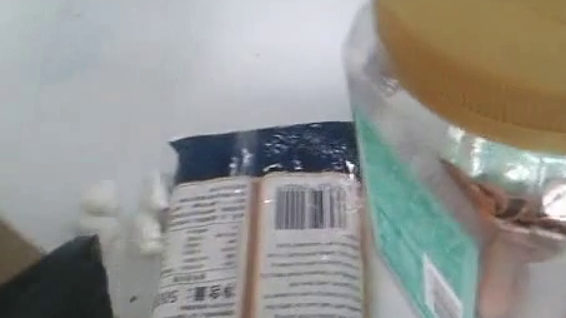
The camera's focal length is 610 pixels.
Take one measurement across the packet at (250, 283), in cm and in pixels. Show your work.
True size ≈ 8.2 cm
Opposite edges: (159, 284), (363, 282)
Apparent size = √((363 - 159)² + (284 - 282)²) = 204 px
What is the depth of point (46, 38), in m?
0.398
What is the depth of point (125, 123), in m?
0.340
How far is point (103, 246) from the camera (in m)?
0.285
